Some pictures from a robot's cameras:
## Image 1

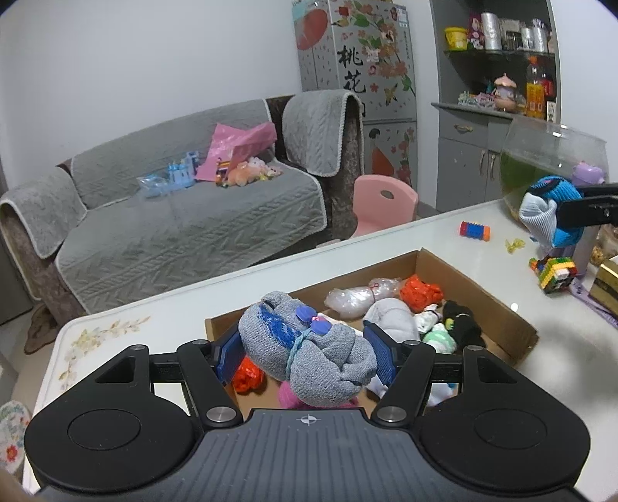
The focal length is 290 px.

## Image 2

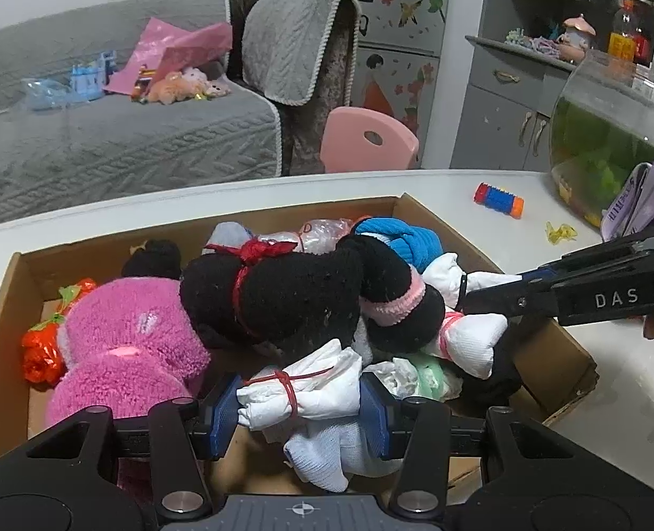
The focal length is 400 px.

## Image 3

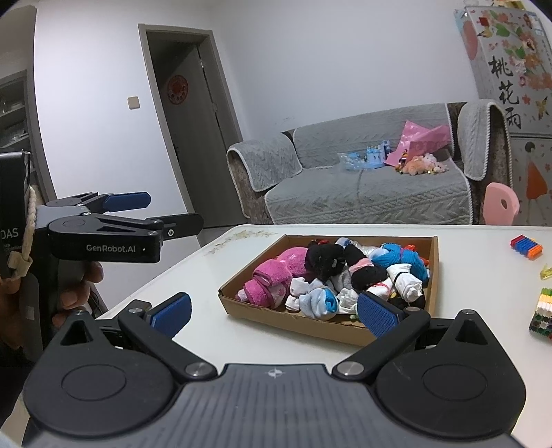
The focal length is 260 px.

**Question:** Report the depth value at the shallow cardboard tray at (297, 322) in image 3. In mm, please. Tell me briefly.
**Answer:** Looks like 315 millimetres.

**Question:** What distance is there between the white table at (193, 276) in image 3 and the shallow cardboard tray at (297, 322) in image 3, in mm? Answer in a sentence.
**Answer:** They're about 375 millimetres apart.

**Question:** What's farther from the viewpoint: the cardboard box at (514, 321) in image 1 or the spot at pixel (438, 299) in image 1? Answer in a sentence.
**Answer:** I think the spot at pixel (438, 299) in image 1.

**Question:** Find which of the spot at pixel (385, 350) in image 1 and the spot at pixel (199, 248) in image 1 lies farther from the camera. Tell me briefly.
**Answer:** Probably the spot at pixel (199, 248) in image 1.

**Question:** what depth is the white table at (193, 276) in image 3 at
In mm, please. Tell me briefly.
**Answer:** Roughly 611 millimetres from the viewpoint.

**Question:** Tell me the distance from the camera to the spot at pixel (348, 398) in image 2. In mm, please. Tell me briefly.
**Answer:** Close to 146 millimetres.

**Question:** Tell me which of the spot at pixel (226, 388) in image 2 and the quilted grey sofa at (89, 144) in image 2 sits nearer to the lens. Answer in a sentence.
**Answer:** The spot at pixel (226, 388) in image 2 is closer.

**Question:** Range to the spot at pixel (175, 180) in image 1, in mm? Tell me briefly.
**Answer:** Roughly 1240 millimetres from the viewpoint.

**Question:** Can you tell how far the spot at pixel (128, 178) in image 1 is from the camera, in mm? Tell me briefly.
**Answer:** Roughly 1252 millimetres.

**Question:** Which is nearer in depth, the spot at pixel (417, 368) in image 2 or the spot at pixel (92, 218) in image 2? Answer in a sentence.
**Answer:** That would be the spot at pixel (417, 368) in image 2.

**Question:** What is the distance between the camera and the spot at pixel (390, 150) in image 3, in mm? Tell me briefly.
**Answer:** 1425 millimetres.

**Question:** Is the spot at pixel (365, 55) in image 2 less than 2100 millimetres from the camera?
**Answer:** Yep.

